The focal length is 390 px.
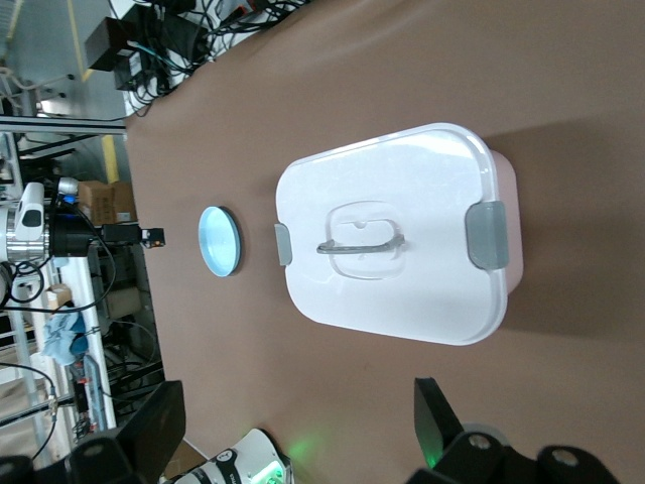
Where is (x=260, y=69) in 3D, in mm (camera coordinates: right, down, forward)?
(-135, -365, 812)

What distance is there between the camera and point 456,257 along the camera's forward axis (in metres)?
0.403

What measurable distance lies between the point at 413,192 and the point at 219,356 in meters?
0.916

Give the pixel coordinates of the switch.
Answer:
(153,238)

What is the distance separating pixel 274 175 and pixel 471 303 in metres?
0.542

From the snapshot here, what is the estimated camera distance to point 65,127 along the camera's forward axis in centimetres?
126.7

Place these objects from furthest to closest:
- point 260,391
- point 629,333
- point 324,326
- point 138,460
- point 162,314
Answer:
point 162,314, point 260,391, point 324,326, point 629,333, point 138,460

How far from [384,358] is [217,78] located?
2.435 feet

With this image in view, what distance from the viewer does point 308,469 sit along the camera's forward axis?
91.1cm

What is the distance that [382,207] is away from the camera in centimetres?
46.2

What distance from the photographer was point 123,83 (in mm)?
1255

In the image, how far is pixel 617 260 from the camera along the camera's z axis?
42.9cm

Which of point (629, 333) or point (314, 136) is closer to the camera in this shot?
point (629, 333)

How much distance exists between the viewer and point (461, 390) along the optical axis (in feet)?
1.945

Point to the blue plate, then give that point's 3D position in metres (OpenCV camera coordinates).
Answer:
(220, 240), at (-0.273, -0.008, 1.017)

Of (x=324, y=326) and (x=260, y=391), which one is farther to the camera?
(x=260, y=391)

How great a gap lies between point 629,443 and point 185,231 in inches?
43.20

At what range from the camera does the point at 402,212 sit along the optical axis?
442 millimetres

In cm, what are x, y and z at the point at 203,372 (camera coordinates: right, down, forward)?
(-39.2, 41.4, 124.7)
